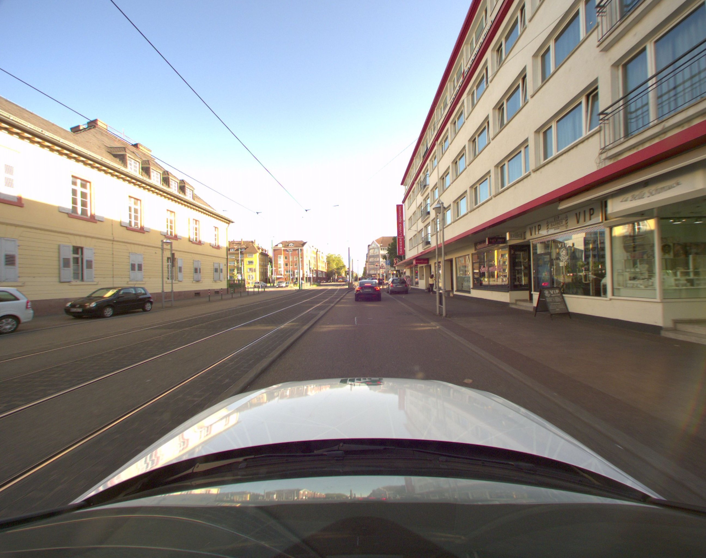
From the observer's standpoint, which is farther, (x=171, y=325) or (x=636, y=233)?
(x=171, y=325)

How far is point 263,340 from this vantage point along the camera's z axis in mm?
6366

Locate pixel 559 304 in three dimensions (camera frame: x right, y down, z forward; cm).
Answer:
(652, 87, 855)

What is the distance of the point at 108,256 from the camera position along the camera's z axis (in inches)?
674

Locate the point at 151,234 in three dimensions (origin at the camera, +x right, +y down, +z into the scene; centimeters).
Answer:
(-1613, -331, 2068)

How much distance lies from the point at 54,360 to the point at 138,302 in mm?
11253

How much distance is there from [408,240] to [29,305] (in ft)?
112

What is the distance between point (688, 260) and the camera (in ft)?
20.6

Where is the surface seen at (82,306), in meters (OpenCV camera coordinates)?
(-12.73, 1.35, 12.22)

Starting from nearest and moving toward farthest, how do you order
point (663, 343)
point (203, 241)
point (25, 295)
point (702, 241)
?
point (663, 343) < point (702, 241) < point (25, 295) < point (203, 241)

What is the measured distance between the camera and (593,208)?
7313 millimetres

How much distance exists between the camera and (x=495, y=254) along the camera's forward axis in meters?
15.0

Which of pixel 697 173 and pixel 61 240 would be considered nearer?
pixel 697 173

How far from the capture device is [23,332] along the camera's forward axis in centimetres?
939

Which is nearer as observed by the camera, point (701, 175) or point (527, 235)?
point (701, 175)

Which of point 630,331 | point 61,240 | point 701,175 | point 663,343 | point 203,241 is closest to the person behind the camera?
point 701,175

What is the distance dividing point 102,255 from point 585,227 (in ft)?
80.6

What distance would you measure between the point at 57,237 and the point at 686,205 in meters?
24.3

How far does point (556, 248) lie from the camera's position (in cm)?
1026

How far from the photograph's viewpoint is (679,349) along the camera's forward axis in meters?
4.90

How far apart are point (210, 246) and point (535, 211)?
29696 mm

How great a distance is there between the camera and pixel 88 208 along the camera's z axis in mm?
16152

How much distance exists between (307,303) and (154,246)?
46.8 ft
